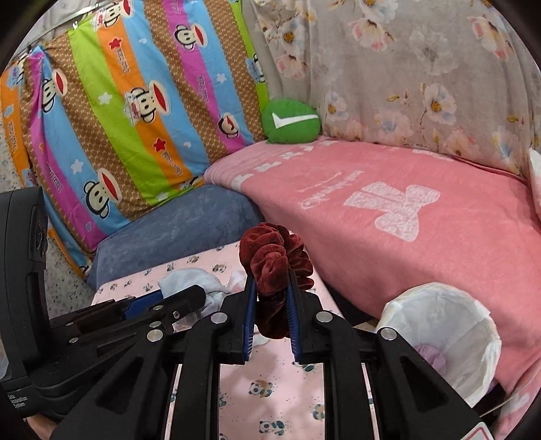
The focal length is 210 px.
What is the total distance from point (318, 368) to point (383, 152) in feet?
2.826

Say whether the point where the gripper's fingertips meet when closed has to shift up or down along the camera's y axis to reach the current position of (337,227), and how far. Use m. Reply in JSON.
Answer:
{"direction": "up", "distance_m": 0.037}

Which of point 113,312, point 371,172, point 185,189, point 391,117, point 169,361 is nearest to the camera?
point 169,361

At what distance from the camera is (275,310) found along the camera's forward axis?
0.109 m

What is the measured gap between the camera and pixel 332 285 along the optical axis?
568 millimetres

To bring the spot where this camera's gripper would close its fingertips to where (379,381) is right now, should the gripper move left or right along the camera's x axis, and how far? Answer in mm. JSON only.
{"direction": "right", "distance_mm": 37}

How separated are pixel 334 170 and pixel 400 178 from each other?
0.788ft

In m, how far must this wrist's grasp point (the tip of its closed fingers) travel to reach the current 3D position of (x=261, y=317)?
0.025

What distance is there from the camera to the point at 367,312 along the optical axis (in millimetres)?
470

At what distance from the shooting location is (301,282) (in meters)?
0.137

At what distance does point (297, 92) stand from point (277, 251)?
4.157 feet

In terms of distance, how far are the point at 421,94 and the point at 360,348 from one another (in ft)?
3.160

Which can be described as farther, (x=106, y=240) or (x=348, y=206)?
(x=106, y=240)

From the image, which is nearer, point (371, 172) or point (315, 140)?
point (371, 172)

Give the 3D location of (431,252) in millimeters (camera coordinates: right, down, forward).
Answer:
(311, 47, 319)

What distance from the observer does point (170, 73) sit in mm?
676

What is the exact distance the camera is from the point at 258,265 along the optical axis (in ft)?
0.365

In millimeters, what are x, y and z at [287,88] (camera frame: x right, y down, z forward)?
(97, -845, 1064)

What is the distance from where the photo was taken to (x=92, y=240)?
28.72 inches

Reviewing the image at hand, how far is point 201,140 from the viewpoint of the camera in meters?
0.945

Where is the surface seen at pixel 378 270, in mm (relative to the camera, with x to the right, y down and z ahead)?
(229, 92, 403)

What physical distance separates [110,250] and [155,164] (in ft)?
1.434

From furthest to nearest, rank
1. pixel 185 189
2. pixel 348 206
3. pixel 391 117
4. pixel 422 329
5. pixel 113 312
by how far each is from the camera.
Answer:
pixel 185 189 → pixel 391 117 → pixel 348 206 → pixel 422 329 → pixel 113 312

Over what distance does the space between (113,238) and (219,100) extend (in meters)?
0.859

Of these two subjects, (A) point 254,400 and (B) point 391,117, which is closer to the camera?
(A) point 254,400

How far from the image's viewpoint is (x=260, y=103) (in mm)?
1099

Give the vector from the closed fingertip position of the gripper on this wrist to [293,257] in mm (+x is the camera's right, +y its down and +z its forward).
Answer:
(13, -17, 11)
